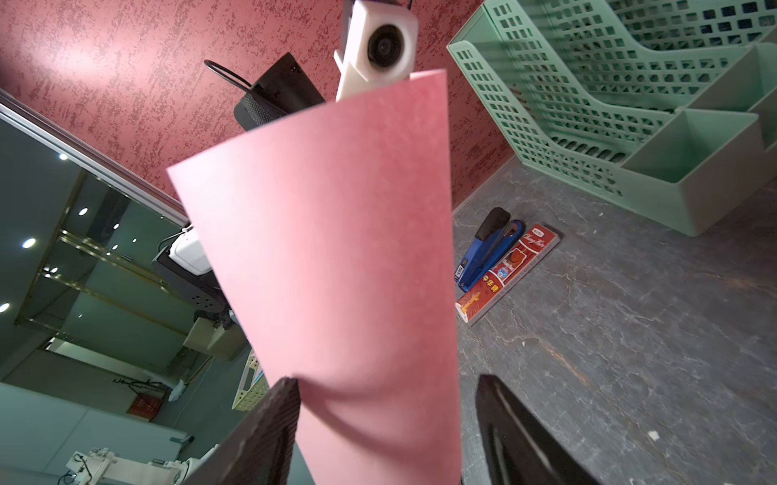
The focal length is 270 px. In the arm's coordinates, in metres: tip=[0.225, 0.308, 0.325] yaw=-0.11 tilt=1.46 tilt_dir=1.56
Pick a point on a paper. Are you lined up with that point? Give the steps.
Paper: at (317, 203)
Where the gripper would land if it went straight down: (445, 427)
Gap right in the image ≈ 0.033 m, ignoring height (the point only appears left of the landing spot because of the viewpoint)
Gap up in the image ≈ 0.009 m
Image right, in the arm's axes = (cos(yaw), sin(yaw)) = (cos(-0.11), sin(-0.11)) = (0.994, -0.110)
Image up, in the arm's axes = (-sin(yaw), cos(yaw)) = (0.110, 0.994)
Move = gap right · image right + gap up · image up = 0.033 · (0.994, -0.110) + 0.009 · (0.110, 0.994) = (0.034, 0.005) m
Target = tip + move = (0.225, 0.308) + (0.034, 0.005) = (0.259, 0.313) m
Distance to move = √(0.034² + 0.005²) = 0.034 m
Lined up (within 0.02 m)? 0.034 ≥ 0.02, so no
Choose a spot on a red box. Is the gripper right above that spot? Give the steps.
Red box: at (538, 241)
Where the gripper would land if it went straight down: (445, 427)
Gap right in the image ≈ 0.066 m
Gap up in the image ≈ 0.308 m
Image right, in the arm's axes = (cos(yaw), sin(yaw)) = (cos(-0.11), sin(-0.11)) = (0.994, -0.110)
Image up, in the arm's axes = (-sin(yaw), cos(yaw)) = (0.110, 0.994)
Move = gap right · image right + gap up · image up = 0.066 · (0.994, -0.110) + 0.308 · (0.110, 0.994) = (0.099, 0.299) m
Target = tip + move = (0.225, 0.308) + (0.099, 0.299) = (0.324, 0.607) m
Distance to move = √(0.099² + 0.299²) = 0.315 m
Lined up (within 0.02 m)? 0.315 ≥ 0.02, so no
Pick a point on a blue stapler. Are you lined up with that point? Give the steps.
Blue stapler: at (497, 235)
Where the gripper would land if it went straight down: (445, 427)
Gap right in the image ≈ 0.020 m
Gap up in the image ≈ 0.348 m
Image right, in the arm's axes = (cos(yaw), sin(yaw)) = (cos(-0.11), sin(-0.11)) = (0.994, -0.110)
Image up, in the arm's axes = (-sin(yaw), cos(yaw)) = (0.110, 0.994)
Move = gap right · image right + gap up · image up = 0.020 · (0.994, -0.110) + 0.348 · (0.110, 0.994) = (0.058, 0.344) m
Target = tip + move = (0.225, 0.308) + (0.058, 0.344) = (0.283, 0.652) m
Distance to move = √(0.058² + 0.344²) = 0.349 m
Lined up (within 0.02 m)? 0.349 ≥ 0.02, so no
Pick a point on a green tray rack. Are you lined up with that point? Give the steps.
Green tray rack: at (676, 167)
Where the gripper would land if it went straight down: (445, 427)
Gap right in the image ≈ 0.232 m
Gap up in the image ≈ 0.265 m
Image right, in the arm's axes = (cos(yaw), sin(yaw)) = (cos(-0.11), sin(-0.11)) = (0.994, -0.110)
Image up, in the arm's axes = (-sin(yaw), cos(yaw)) = (0.110, 0.994)
Move = gap right · image right + gap up · image up = 0.232 · (0.994, -0.110) + 0.265 · (0.110, 0.994) = (0.260, 0.238) m
Target = tip + move = (0.225, 0.308) + (0.260, 0.238) = (0.485, 0.546) m
Distance to move = √(0.260² + 0.238²) = 0.352 m
Lined up (within 0.02 m)? 0.352 ≥ 0.02, so no
